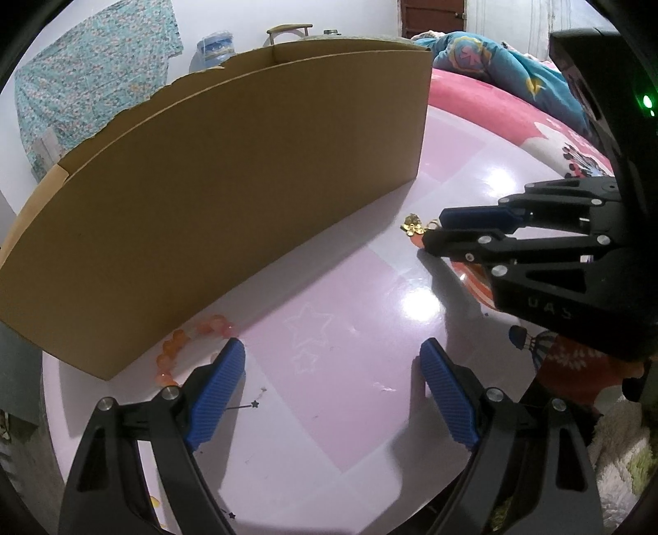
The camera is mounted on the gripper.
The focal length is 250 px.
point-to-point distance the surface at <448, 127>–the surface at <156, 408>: 33.4 centimetres
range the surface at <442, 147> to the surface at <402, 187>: 8.6 centimetres
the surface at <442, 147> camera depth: 21.6 centimetres
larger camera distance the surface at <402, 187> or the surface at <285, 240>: The surface at <402, 187>
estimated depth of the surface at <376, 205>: 18.0 centimetres
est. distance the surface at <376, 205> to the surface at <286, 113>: 10.5 centimetres
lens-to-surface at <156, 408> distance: 6.0 centimetres
